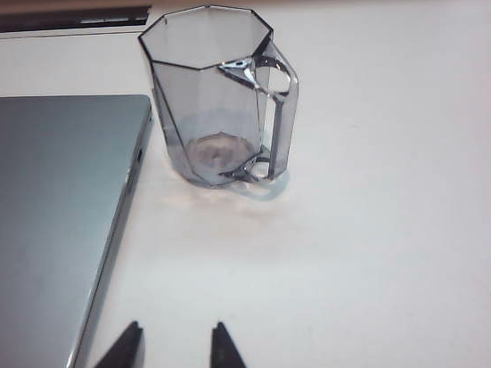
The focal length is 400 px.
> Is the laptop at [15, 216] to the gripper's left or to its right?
Going by the photo, left.
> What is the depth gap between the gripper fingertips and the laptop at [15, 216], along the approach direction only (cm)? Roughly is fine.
The laptop at [15, 216] is 14 cm ahead.
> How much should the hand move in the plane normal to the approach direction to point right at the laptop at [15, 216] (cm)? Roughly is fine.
Move 12 cm to the left and 7 cm down.
